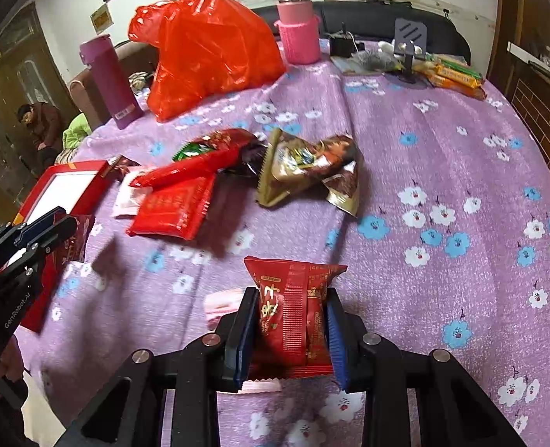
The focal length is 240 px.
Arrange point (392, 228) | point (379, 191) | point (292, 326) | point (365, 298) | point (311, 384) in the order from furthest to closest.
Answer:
point (379, 191)
point (392, 228)
point (365, 298)
point (311, 384)
point (292, 326)

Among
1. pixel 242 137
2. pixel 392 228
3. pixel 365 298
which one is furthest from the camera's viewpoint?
pixel 242 137

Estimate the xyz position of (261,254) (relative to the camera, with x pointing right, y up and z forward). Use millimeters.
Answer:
(-11, -24, 189)

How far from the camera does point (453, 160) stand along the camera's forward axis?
21.2cm

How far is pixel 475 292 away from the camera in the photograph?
0.13 metres

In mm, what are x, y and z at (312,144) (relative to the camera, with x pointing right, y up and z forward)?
(32, 68, 197)

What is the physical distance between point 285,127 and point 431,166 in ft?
0.59

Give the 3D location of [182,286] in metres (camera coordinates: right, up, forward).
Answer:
(-0.077, -0.051, 0.183)

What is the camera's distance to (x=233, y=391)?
64mm

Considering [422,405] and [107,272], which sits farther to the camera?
[107,272]

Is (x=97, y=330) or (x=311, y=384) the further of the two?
(x=97, y=330)

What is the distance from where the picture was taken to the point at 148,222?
0.662 feet

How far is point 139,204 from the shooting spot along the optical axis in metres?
0.23

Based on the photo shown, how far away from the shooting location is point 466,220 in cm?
16.8

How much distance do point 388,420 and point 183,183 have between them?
0.21m

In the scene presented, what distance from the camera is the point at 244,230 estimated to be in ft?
0.67

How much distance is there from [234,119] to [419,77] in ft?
1.21

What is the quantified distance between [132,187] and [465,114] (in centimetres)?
47.8

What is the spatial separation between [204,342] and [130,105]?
499 mm

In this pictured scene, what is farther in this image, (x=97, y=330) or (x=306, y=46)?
(x=306, y=46)

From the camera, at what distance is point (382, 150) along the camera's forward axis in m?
0.24

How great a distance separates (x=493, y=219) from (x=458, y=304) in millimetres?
103

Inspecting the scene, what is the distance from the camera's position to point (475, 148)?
8.51 inches
